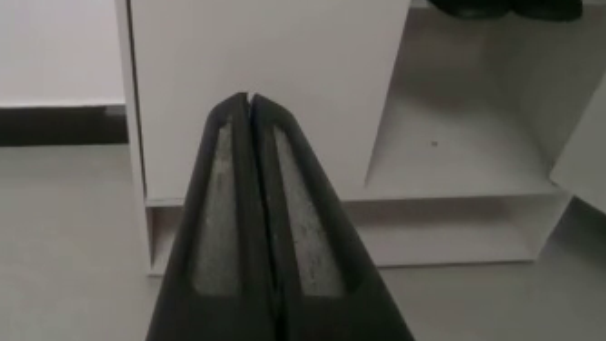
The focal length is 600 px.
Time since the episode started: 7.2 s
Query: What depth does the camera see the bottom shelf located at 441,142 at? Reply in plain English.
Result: 83.2 centimetres, roughly.
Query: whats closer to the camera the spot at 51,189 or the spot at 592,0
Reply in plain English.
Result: The spot at 592,0 is closer to the camera.
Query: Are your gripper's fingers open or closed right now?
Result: My gripper is closed, with its fingertips together.
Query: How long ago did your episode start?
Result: 7.2 seconds ago
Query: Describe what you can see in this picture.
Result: Two dark gripper fingers with grey inset pads point toward a white cabinet on a grey floor, with dark objects partly visible at the upper right.
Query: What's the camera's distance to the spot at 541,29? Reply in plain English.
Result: 82.1 centimetres from the camera.
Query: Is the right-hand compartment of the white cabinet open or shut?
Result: The right-hand compartment is open.
